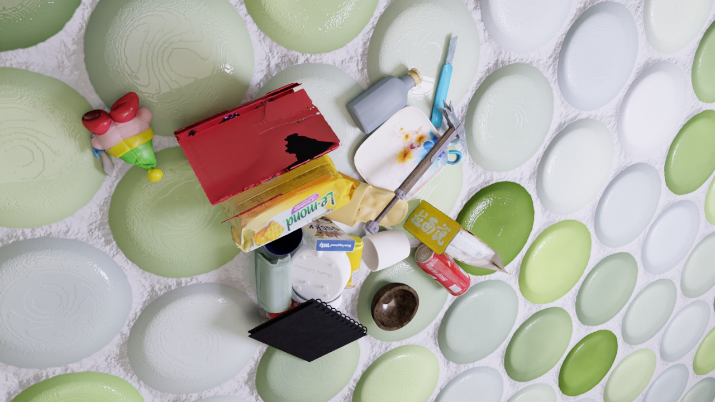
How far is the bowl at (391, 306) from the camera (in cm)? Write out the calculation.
Edges: (370, 305), (418, 305)
Physical size ≈ 11.5 cm
Size in the image = 418 − 370 = 48 px
Focal length ≈ 510 px
Distance from the camera = focal length × physical size / size in the image = 510 × 11.5 / 48 = 122.2 cm
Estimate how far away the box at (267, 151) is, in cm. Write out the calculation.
Edges: (191, 169), (318, 111)
Physical size ≈ 22.0 cm
Size in the image = √((318 − 191)² + (169 − 111)²) = 140 px
Distance from the camera = focal length × physical size / size in the image = 510 × 22.0 / 140 = 80.1 cm
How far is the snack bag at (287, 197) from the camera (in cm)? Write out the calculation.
Edges: (232, 238), (354, 181)
Physical size ≈ 24.9 cm
Size in the image = √((354 − 232)² + (238 − 181)²) = 135 px
Distance from the camera = focal length × physical size / size in the image = 510 × 24.9 / 135 = 94.1 cm
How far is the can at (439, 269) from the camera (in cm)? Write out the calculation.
Edges: (417, 247), (467, 290)
Physical size ≈ 16.0 cm
Size in the image = √((467 − 417)² + (290 − 247)²) = 66 px
Distance from the camera = focal length × physical size / size in the image = 510 × 16.0 / 66 = 123.6 cm
